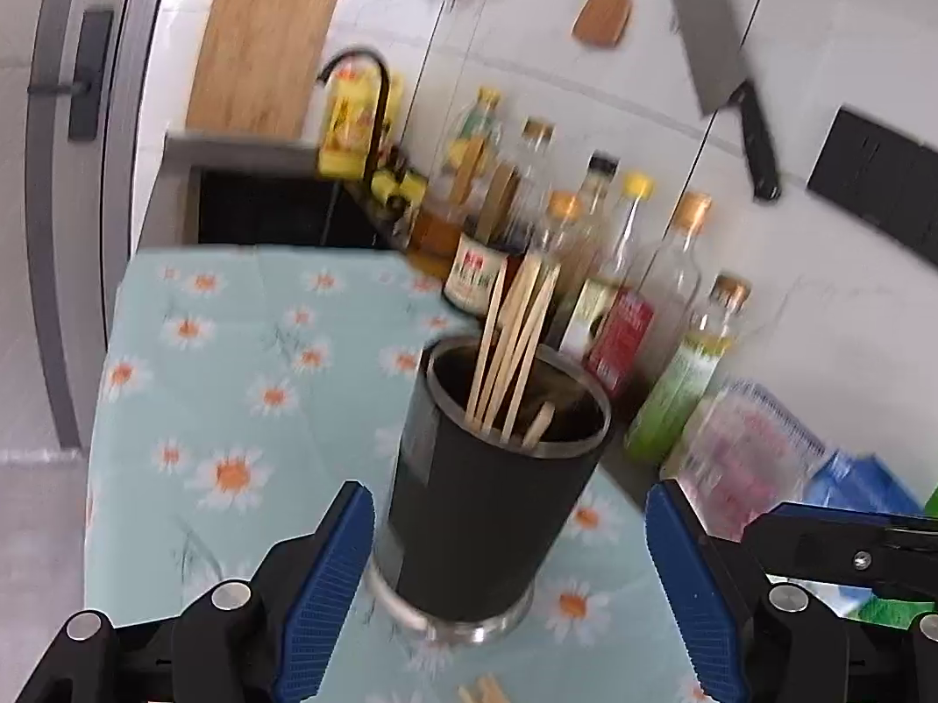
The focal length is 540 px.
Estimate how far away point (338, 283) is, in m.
0.652
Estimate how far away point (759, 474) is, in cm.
37.7
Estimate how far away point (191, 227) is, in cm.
66.2
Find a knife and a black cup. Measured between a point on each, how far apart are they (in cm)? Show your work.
Knife: at (703, 8), depth ≈ 47.6 cm
Black cup: at (474, 518), depth ≈ 25.7 cm
Offset in the image plane ≈ 50.9 cm
Depth offset = 47.6 − 25.7 = 21.9 cm
Straight-line distance = √(offset in the image plane² + depth offset²) = √(50.9² + 21.9²) = 55.4 cm
